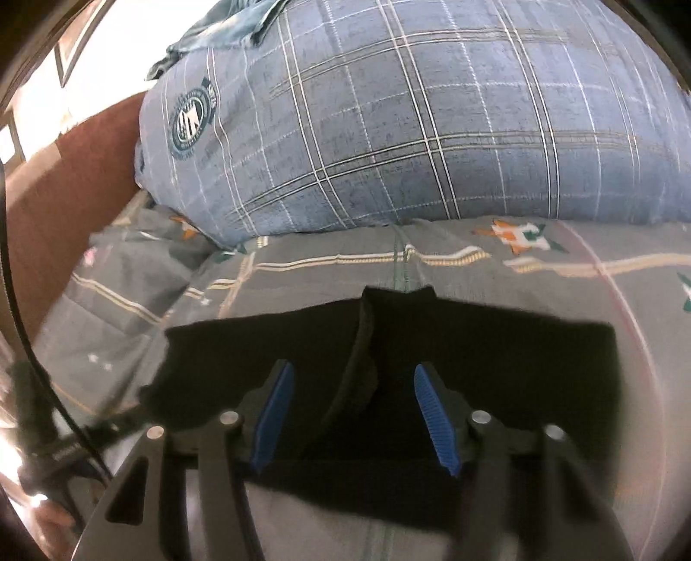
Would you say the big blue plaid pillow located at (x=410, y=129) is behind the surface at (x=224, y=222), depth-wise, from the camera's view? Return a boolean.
false
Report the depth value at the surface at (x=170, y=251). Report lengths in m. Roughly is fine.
approx. 0.40 meters
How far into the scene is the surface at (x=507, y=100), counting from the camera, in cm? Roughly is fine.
approx. 21 centimeters
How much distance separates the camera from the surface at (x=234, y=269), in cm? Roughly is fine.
approx. 37 centimeters
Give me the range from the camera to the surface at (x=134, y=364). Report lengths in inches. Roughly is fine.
approx. 11 inches
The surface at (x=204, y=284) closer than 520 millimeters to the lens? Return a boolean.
true
